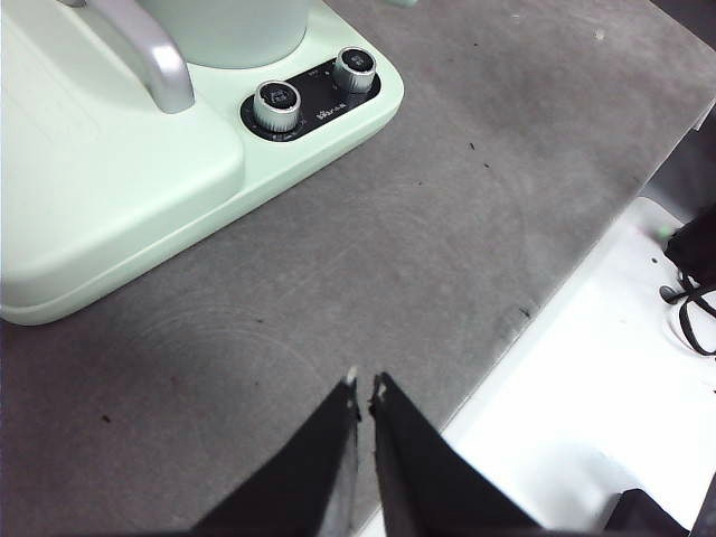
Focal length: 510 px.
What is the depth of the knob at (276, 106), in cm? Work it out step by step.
Real span ≈ 3.7 cm
Edge pixels: (276, 81), (276, 132)
Span in pixels = 132 − 81 = 51 px
Distance = focal length × real span ÷ span in pixels = 510 × 3.7 ÷ 51 = 37.0 cm
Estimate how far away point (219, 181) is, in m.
0.310
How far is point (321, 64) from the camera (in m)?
0.418
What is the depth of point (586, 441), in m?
0.382
